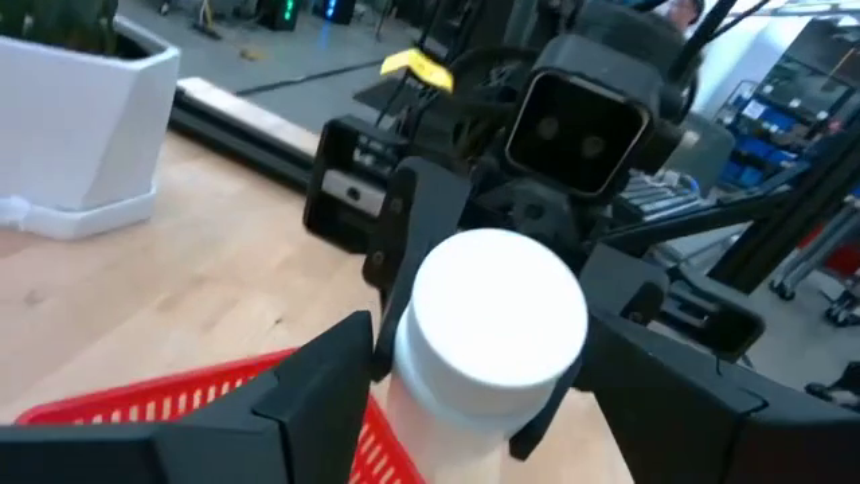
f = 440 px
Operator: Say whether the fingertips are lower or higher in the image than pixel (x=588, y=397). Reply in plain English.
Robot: In the image, the fingertips appear higher than pixel (x=588, y=397).
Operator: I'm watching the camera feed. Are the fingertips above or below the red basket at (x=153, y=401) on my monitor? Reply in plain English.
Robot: In the camera image, the fingertips are above the red basket at (x=153, y=401).
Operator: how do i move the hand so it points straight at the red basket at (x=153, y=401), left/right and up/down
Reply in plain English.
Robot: Lining up the fingers on the red basket at (x=153, y=401) means moving them 15 cm left and 9 cm down.
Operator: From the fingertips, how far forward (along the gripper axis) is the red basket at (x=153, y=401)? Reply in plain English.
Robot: For the fingertips to be even with the red basket at (x=153, y=401), the arm must advance 8 cm.
